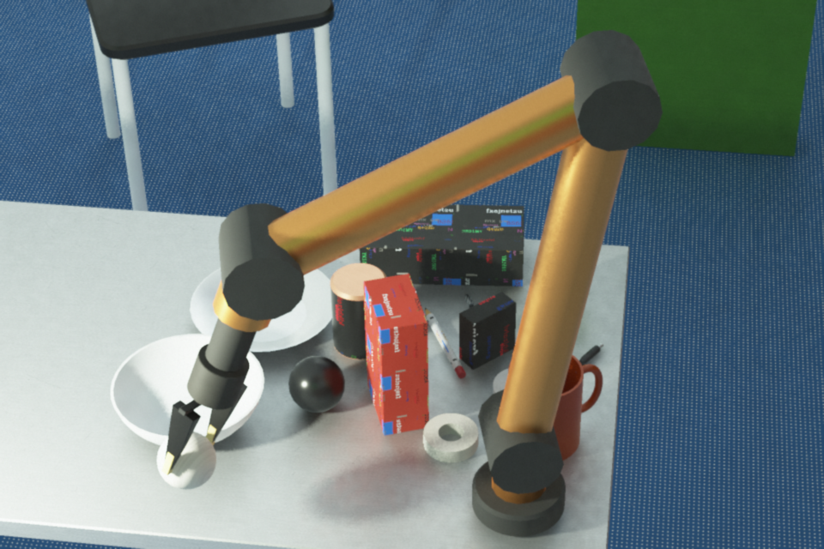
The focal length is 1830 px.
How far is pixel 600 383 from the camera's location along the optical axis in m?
2.266

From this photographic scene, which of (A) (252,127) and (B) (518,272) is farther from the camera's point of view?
(A) (252,127)

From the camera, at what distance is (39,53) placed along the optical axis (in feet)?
13.608

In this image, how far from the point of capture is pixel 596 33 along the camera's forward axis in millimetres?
1836

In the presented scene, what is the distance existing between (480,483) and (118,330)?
575mm

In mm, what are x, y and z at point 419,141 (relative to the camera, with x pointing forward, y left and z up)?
(3862, -15, 281)

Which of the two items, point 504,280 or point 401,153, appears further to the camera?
point 401,153

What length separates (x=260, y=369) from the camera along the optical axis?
7.550 feet

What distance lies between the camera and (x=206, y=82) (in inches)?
159.28

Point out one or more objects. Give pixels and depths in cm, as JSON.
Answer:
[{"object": "box", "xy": [487, 330], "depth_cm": 235.5}, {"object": "plug", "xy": [590, 353], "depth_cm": 238.8}]

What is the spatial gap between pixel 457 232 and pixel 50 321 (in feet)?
1.846

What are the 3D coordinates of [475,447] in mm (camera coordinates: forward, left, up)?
(2260, -78, -213)

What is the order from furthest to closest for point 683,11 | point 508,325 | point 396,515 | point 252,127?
point 252,127 → point 683,11 → point 508,325 → point 396,515

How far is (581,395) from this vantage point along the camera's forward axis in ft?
7.273

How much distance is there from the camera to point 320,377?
2.280m

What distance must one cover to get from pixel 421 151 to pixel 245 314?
9.88 inches

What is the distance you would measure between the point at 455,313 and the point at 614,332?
0.214 m

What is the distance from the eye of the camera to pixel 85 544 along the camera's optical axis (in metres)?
3.002
